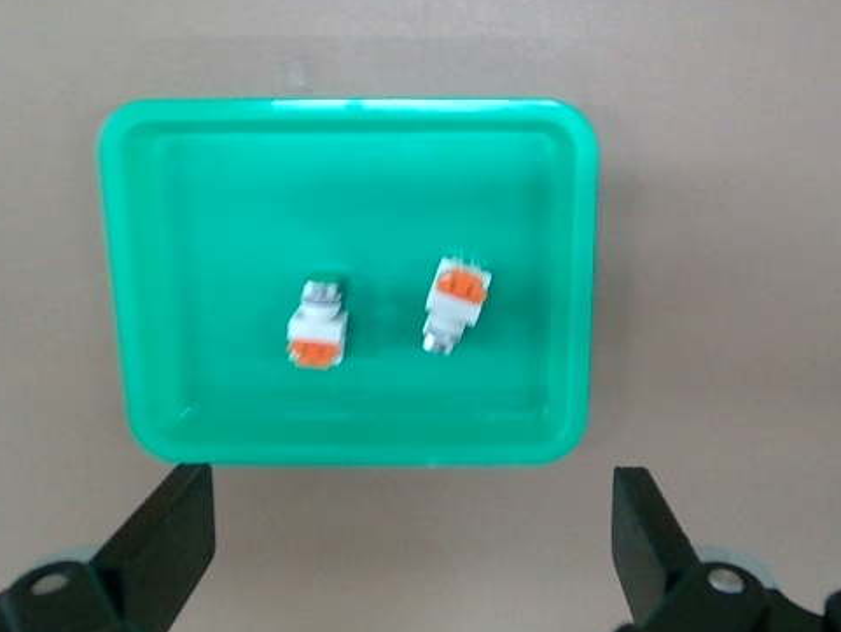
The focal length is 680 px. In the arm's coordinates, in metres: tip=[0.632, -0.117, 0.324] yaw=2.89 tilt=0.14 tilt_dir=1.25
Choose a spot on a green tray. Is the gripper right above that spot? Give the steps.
Green tray: at (233, 198)
Where the gripper would land: (447, 206)
Offset right in the picture ~ -0.153 m
Offset up in the picture ~ 0.008 m
Picture right, in the arm's axes = (cos(yaw), sin(yaw)) = (cos(2.89), sin(2.89)) = (-0.969, 0.249)
Picture up, in the arm's axes = (-sin(yaw), cos(yaw)) = (-0.249, -0.969)
Move = offset right * picture right + offset up * picture up = -0.153 * (-0.969, 0.249) + 0.008 * (-0.249, -0.969) = (0.146, -0.046) m
Goal = tip + move = (0.632, -0.117) + (0.146, -0.046) = (0.778, -0.163) m
Distance to move = sqrt(0.146**2 + (-0.046)**2) = 0.153 m
Lined up (within 0.02 m)? 0.153 >= 0.02, so no
